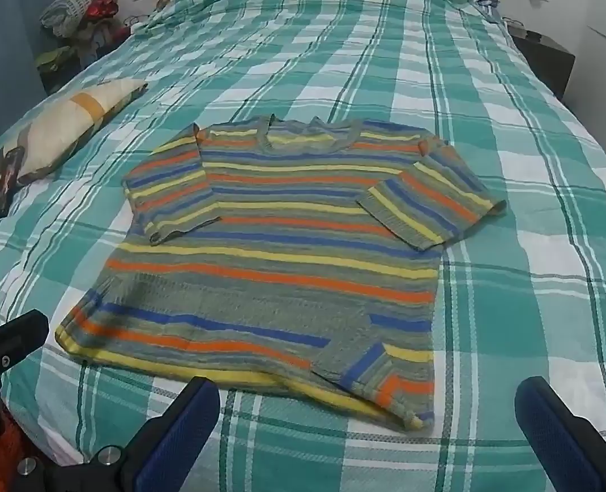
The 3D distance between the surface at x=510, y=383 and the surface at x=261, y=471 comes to 0.214 metres.
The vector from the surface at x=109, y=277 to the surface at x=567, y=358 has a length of 0.474 metres.
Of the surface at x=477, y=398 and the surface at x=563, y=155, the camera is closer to the surface at x=477, y=398.
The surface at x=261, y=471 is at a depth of 0.226 metres.
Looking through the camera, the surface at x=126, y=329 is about 0.291 metres away.
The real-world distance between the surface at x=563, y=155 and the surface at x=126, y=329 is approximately 0.624 metres.
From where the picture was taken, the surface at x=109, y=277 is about 0.348 metres away.
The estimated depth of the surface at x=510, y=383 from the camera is 0.233 metres.
